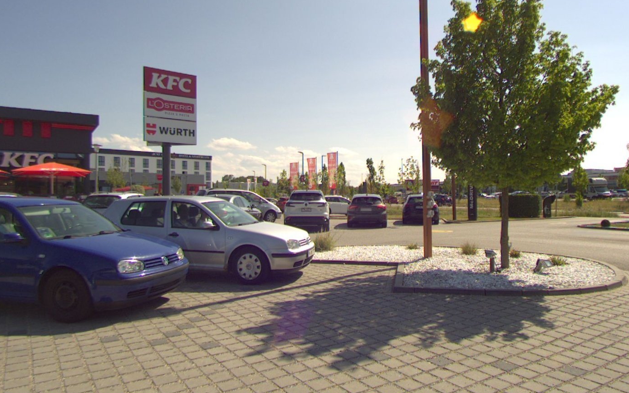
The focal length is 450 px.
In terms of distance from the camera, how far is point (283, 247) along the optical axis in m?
7.36

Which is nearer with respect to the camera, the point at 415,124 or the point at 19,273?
the point at 19,273

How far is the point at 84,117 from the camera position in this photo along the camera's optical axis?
101ft

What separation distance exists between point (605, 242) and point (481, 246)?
4.05 meters

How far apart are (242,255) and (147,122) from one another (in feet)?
208

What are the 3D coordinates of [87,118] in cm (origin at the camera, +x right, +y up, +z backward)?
(-1538, 514, -3102)

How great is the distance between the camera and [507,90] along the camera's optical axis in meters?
7.97

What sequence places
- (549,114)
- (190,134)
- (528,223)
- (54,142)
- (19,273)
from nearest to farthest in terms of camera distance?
(19,273) < (549,114) < (528,223) < (54,142) < (190,134)

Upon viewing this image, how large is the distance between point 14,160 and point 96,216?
28.3 m

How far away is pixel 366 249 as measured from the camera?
11.1 metres

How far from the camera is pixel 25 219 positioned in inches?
226

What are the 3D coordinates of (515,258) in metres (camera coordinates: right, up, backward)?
(4.10, -1.21, -9.09)

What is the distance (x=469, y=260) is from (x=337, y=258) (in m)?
2.70

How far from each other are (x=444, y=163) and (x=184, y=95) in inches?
2611

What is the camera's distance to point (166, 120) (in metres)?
67.2

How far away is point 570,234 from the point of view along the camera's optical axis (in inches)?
593

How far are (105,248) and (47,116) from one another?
28945mm

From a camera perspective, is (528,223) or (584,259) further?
(528,223)

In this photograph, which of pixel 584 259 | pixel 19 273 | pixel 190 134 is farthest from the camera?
pixel 190 134

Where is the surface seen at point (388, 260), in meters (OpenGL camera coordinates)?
(1.53, -1.26, -9.23)

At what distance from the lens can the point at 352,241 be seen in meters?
13.5

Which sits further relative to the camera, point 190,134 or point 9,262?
point 190,134

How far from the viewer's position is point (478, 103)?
24.8ft
